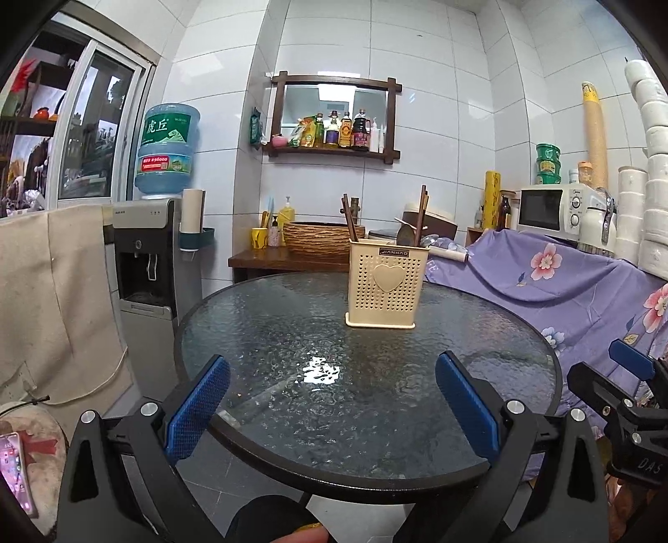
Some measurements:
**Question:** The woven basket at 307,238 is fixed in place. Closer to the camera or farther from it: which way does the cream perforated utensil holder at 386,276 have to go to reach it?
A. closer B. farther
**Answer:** B. farther

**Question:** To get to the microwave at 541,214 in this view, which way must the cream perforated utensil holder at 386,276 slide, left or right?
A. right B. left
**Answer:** A. right

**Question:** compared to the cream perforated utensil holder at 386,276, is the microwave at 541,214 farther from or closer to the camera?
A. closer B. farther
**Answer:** B. farther

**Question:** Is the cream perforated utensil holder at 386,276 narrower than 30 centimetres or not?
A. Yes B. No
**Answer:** A. Yes

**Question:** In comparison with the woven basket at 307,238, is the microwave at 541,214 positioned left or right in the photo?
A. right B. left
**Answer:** A. right

